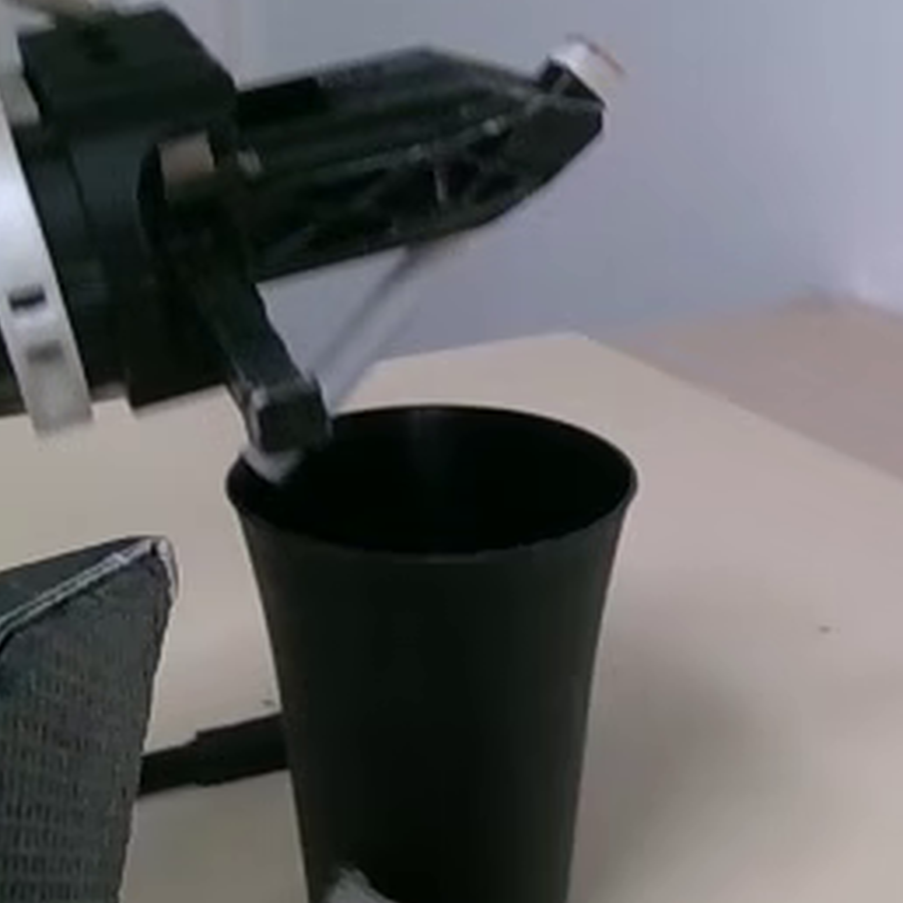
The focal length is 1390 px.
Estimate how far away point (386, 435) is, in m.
0.31
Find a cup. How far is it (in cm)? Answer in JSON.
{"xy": [404, 701], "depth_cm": 25.9}
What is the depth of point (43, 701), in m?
0.08
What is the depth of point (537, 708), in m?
0.27
